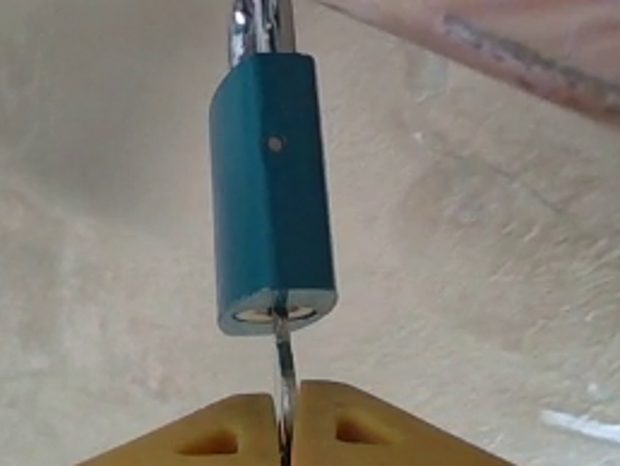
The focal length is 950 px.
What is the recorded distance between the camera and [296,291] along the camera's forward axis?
8.8 cm

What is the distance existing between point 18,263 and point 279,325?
0.187 meters

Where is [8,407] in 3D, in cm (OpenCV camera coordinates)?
(-8.6, 4.9, 27.6)

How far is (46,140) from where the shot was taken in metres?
0.249

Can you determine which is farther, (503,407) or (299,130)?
(503,407)

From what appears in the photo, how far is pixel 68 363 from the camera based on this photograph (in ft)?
0.817

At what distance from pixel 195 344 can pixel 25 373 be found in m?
0.080

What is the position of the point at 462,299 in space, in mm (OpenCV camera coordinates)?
(24, 10, 156)

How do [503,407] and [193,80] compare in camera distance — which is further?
[193,80]

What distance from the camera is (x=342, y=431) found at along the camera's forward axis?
0.087m

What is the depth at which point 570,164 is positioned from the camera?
0.139m

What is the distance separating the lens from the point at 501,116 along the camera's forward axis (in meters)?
0.147

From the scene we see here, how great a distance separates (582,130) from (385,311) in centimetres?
5.0

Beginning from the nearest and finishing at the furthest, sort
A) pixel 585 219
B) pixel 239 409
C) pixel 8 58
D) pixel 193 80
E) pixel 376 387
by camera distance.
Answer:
pixel 239 409 < pixel 585 219 < pixel 376 387 < pixel 193 80 < pixel 8 58

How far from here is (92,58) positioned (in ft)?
0.755

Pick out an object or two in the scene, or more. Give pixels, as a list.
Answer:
- key [284, 371]

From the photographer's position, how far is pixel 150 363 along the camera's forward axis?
0.222 metres
